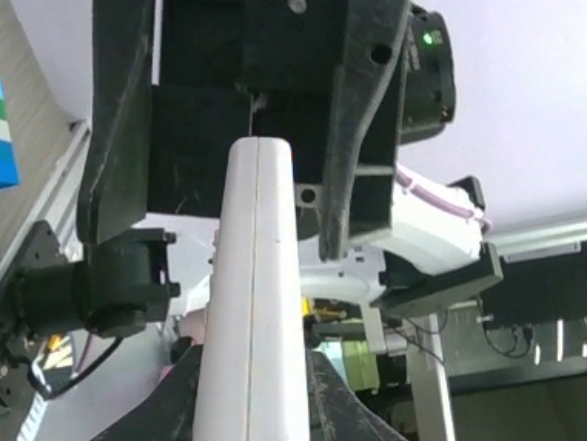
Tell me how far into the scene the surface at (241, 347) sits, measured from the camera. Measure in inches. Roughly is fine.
Maybe 4 inches.

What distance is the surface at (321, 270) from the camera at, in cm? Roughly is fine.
About 59 centimetres from the camera.

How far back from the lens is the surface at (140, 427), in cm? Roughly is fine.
That's 9 centimetres.

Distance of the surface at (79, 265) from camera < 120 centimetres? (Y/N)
Y

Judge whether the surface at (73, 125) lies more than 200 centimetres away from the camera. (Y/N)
N

